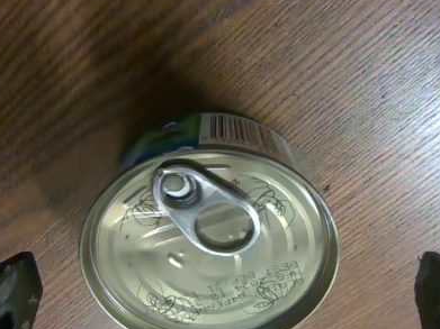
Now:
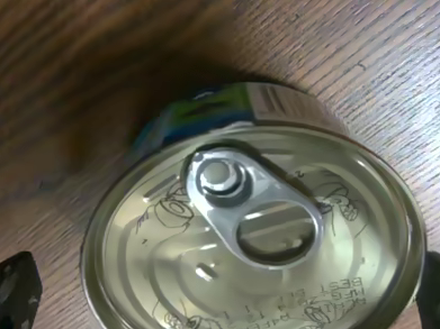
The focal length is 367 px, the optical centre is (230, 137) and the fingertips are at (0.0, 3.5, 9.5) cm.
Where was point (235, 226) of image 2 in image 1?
[192, 223]
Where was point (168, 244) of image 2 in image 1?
[145, 238]
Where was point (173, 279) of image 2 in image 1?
[151, 266]
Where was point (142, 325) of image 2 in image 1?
[130, 304]
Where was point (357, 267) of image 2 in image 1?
[292, 253]
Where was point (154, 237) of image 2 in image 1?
[134, 233]
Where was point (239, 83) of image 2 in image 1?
[196, 114]
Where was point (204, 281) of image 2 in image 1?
[175, 267]
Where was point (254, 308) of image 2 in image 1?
[216, 288]
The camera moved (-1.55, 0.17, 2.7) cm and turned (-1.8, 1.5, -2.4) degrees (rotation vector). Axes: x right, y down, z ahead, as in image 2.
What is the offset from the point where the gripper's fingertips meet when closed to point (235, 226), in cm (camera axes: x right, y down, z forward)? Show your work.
Same point in image 1: (192, 223)
Lens distortion: small
With the camera's turn undone = (192, 223) rotated by (1.8, -1.5, 2.4) degrees = (179, 209)
Shift in x = 179 - 235 = -56 px
Pixels from centre = 179 - 230 = -51 px
Depth = (focal length × move right - pixels from centre × move ahead) / shift = (367 × (-1.55) - (-51) × 2.7) / (-56) = (-568.85 - (-137.7)) / (-56) = -431.15 / (-56) = 7.7 cm
Right of the camera = (x - centre x) × depth / focal length = (235 - 230) × 7.7 / 367 = 0.1 cm
Down from the camera = (y - centre y) × depth / focal length = (226 - 137) × 7.7 / 367 = 1.9 cm
Offset = (right, down, depth) - fingertips = (0.1, 1.9, 7.7) - (0.0, 3.5, 9.5) = (0.1, -1.6, -1.8) cm
Between the fingers? no
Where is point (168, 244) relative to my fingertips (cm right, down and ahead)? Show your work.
Same point in image 1: (145, 238)
Lens distortion: small
With the camera's turn undone = (145, 238) rotated by (1.8, -1.5, 2.4) degrees = (132, 222)
Shift in x = 132 - 168 = -36 px
Pixels from centre = 132 - 230 = -98 px
Depth = (focal length × move right - pixels from centre × move ahead) / shift = (367 × (-1.55) - (-98) × 2.7) / (-36) = (-568.85 - (-264.6)) / (-36) = -304.25 / (-36) = 8.5 cm
Right of the camera = (x - centre x) × depth / focal length = (168 - 230) × 8.5 / 367 = -1.4 cm
Down from the camera = (y - centre y) × depth / focal length = (244 - 137) × 8.5 / 367 = 2.5 cm
Offset = (right, down, depth) - fingertips = (-1.4, 2.5, 8.5) - (0.0, 3.5, 9.5) = (-1.4, -1.0, -1.0) cm
Between the fingers? maybe
